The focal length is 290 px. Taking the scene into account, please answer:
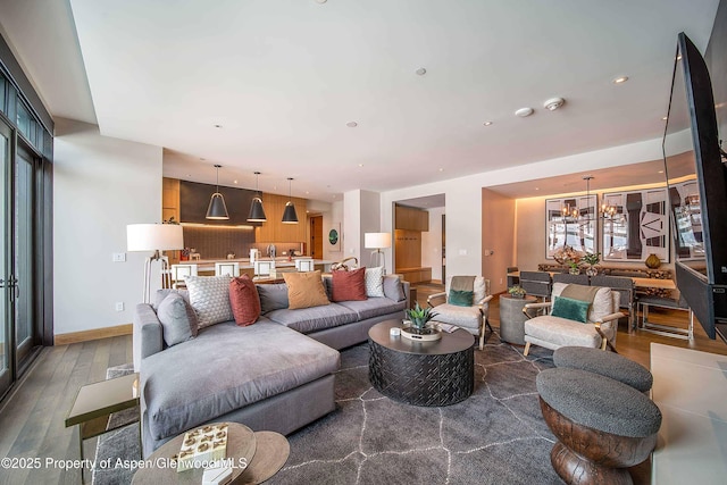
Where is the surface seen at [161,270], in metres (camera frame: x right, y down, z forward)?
(-2.81, 0.40, 3.97)

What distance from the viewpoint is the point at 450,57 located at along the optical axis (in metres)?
2.25

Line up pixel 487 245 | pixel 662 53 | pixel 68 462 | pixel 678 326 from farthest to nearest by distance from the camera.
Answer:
pixel 487 245 → pixel 678 326 → pixel 662 53 → pixel 68 462

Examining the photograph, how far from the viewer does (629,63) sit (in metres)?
2.31

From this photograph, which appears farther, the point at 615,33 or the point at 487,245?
the point at 487,245

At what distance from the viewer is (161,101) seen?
9.76 feet

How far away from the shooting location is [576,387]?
1610 mm

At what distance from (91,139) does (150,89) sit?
6.89ft

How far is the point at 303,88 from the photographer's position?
2.69 meters

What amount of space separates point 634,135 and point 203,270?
699cm

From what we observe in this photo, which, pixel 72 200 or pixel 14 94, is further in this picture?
pixel 72 200

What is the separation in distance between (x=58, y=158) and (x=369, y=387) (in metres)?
4.88

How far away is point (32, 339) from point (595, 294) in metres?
6.75

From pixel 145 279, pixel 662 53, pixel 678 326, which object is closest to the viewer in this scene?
pixel 662 53

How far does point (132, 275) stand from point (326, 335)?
3.19 m

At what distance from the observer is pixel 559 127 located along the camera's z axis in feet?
11.8

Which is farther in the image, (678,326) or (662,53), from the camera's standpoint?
(678,326)

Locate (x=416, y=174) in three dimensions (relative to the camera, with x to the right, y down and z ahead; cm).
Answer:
(112, -145, 606)

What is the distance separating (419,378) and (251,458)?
150cm

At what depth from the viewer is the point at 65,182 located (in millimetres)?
3793

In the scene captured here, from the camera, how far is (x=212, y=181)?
22.7 feet

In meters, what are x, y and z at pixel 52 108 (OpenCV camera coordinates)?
(-3.80, -1.64, 3.49)

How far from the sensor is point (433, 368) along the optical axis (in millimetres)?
2287
